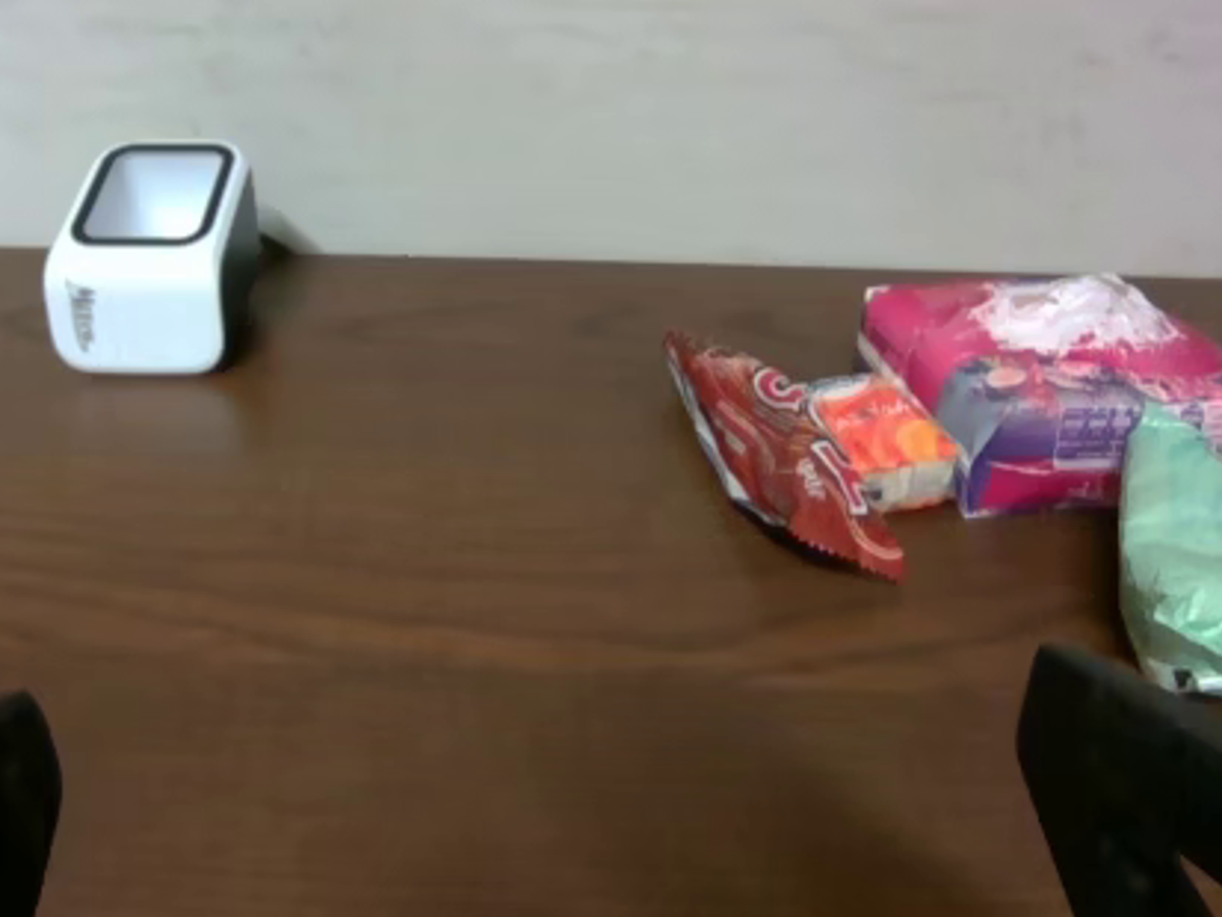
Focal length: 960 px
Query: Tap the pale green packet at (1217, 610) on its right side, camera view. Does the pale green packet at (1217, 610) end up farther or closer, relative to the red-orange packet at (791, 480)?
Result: closer
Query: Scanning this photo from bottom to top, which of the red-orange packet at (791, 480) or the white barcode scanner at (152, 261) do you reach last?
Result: the white barcode scanner
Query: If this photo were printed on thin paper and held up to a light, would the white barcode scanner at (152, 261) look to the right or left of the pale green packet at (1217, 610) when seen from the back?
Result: right
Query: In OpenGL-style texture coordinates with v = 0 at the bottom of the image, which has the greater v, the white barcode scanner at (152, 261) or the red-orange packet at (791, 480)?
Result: the white barcode scanner
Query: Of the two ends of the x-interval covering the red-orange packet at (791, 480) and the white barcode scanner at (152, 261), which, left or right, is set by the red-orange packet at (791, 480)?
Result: right
